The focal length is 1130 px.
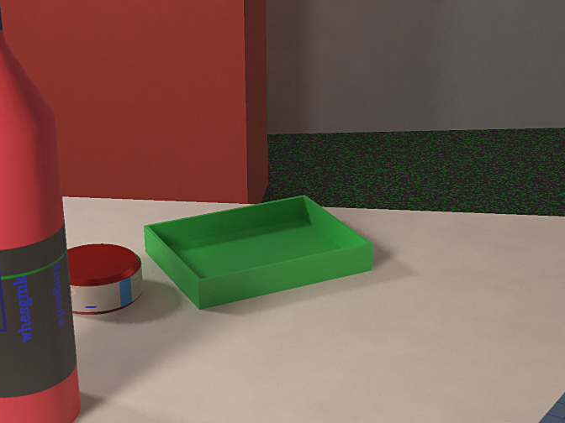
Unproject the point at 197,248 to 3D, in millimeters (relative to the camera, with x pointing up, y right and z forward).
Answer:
(-37, -85, 1130)

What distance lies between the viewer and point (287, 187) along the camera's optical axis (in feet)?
9.668

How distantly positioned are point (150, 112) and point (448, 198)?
0.809 m

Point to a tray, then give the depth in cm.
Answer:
(254,248), 113.1 cm

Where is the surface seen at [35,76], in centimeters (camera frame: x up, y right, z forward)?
(30.2, -55.3, 254.8)

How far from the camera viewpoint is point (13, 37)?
8.264 ft

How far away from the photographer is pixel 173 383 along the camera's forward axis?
35.37 inches

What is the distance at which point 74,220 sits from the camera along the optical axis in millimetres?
1208

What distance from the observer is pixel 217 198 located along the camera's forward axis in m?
2.610

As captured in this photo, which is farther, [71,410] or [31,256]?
[71,410]

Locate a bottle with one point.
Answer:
[2,232]

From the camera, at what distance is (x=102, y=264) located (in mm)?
1022

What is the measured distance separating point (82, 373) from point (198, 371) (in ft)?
0.305

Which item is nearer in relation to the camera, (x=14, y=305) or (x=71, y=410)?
(x=14, y=305)

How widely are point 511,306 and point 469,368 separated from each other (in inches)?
4.79

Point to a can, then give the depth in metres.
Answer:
[103, 278], 0.997 metres

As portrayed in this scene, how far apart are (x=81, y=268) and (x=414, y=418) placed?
0.340m

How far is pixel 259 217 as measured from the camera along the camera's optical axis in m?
1.175

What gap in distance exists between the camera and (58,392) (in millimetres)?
826
